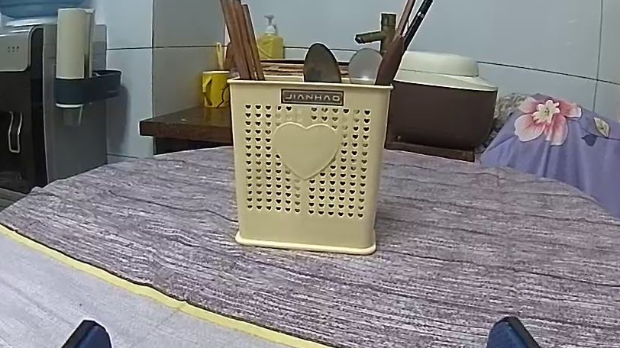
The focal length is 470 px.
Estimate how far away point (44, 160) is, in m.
1.025
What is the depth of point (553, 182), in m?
0.645
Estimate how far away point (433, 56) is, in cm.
86.2
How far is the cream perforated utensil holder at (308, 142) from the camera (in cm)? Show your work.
Real size ~ 15.2 cm
Opposite edges: (303, 249), (310, 83)
Size in the image = sqrt((310 - 303)**2 + (249 - 83)**2) = 166 px
Distance = focal length * real size / size in the image = 470 * 15.2 / 166 = 43.0 cm
